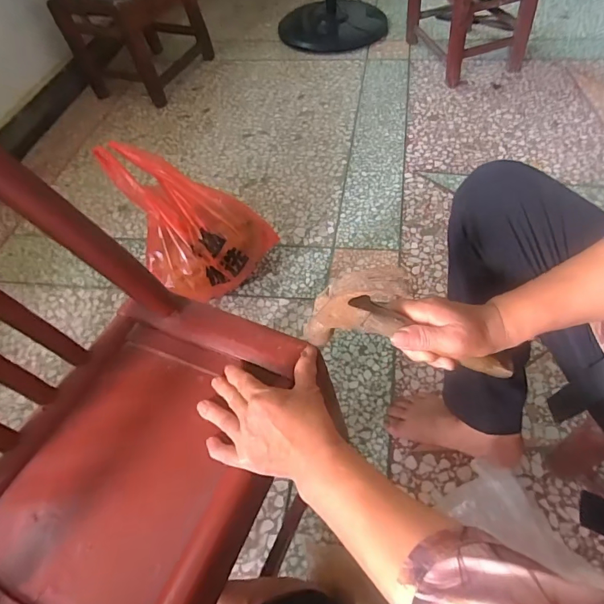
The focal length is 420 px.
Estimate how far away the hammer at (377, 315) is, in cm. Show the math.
Opposite edges: (304, 333), (512, 370)
Actual size across the view ≈ 21.3 cm
Size in pixels = √((512 - 304)² + (370 - 333)²) = 211 px
Distance = focal length · actual size / size in pixels = 420 · 21.3 / 211 = 42.4 cm
